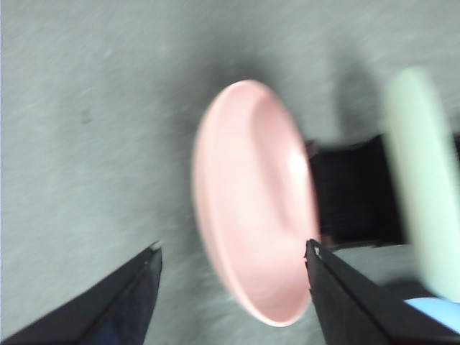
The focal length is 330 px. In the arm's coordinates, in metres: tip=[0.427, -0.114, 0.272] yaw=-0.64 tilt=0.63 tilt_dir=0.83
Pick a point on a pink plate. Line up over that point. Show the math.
Pink plate: pixel (251, 197)
Spot straight below the gripper: (228, 256)
Error right in the picture ≈ 0.025 m
Error up in the picture ≈ 0.055 m
Picture right, in the arm's axes = (cos(yaw), sin(yaw)) = (cos(-0.64), sin(-0.64)) = (0.802, -0.597)
Picture up, in the arm's axes = (-sin(yaw), cos(yaw)) = (0.597, 0.802)
Move = error right · picture right + error up · picture up = 0.025 · (0.802, -0.597) + 0.055 · (0.597, 0.802) = (0.053, 0.029) m
Target = tip + move = (0.427, -0.114) + (0.053, 0.029) = (0.480, -0.085) m
Length of the move = √(0.053² + 0.029²) = 0.060 m
Lined up before the move (within 0.02 m)? 0.060 ≥ 0.02, so no
